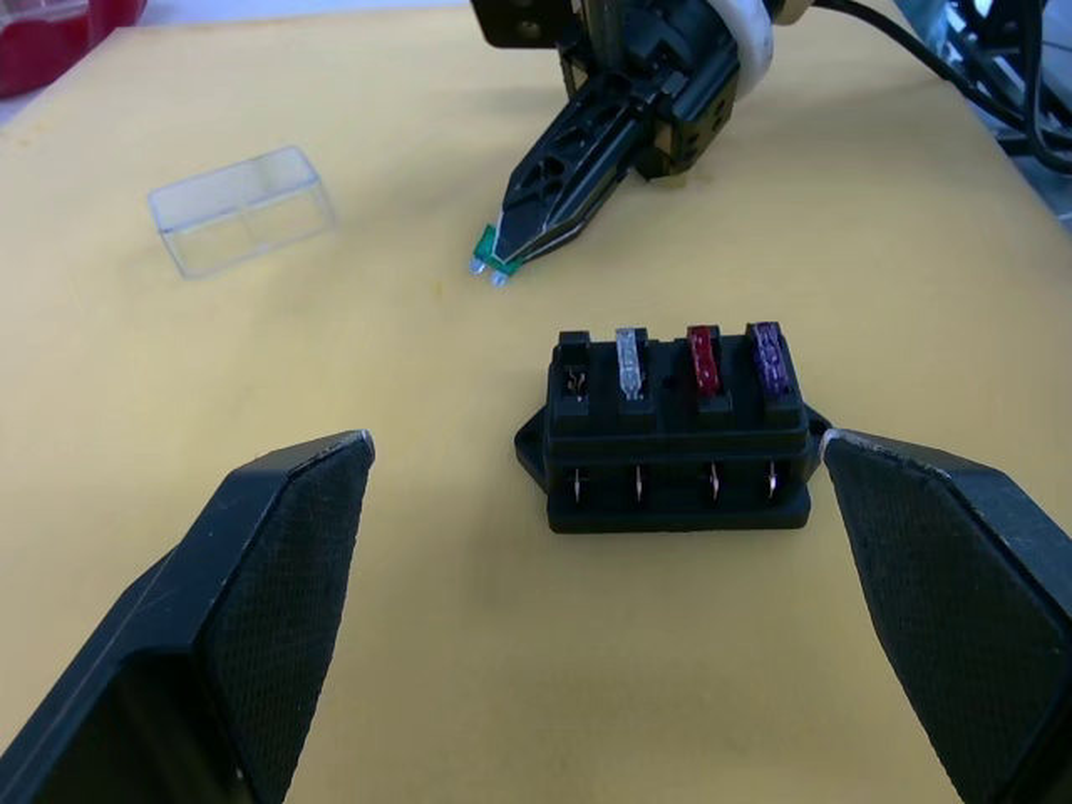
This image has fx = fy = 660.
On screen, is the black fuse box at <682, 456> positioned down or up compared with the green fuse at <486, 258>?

Down.

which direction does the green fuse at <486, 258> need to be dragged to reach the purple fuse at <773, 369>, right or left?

Right.

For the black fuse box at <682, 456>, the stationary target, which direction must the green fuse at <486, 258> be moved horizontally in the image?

Right.

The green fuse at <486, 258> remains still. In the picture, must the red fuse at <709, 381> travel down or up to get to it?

Up.

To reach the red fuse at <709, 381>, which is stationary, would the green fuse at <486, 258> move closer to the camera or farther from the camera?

Closer.

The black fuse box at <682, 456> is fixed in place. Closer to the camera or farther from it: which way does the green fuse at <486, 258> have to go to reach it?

Closer.

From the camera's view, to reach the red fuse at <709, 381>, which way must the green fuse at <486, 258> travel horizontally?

Right.

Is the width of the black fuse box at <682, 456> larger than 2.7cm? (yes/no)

Yes.

